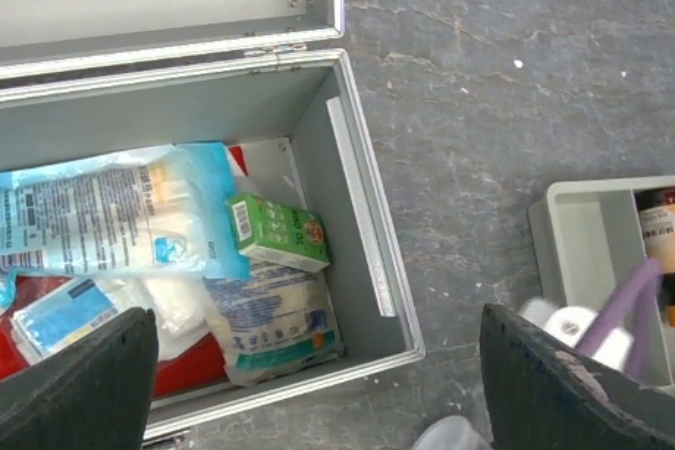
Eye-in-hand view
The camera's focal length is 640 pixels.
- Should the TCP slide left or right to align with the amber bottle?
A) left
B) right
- B)
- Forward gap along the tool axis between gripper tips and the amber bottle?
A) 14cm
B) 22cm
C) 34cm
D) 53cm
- B)
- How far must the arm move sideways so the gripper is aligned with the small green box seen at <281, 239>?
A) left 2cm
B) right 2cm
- A)
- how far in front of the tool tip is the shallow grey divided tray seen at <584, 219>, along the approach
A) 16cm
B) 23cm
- B)
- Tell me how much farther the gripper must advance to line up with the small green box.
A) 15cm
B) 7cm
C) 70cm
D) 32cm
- A)
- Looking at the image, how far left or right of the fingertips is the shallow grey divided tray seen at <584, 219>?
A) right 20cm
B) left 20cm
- A)
